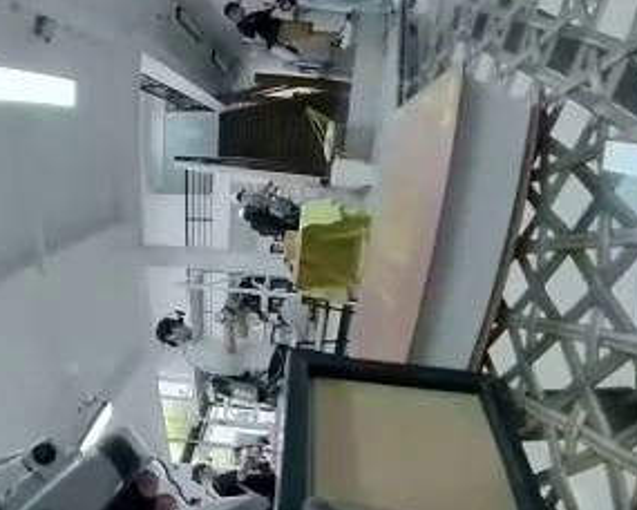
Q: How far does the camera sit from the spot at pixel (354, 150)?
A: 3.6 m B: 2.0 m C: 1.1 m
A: A
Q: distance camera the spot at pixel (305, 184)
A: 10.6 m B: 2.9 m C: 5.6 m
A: C
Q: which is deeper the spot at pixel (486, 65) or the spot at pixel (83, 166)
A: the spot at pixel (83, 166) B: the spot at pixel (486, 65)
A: A
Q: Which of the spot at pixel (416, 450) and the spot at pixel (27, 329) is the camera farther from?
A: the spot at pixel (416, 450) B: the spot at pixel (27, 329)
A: B
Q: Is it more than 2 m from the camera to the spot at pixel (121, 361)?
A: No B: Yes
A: B
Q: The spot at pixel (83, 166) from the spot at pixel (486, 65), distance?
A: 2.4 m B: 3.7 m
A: B
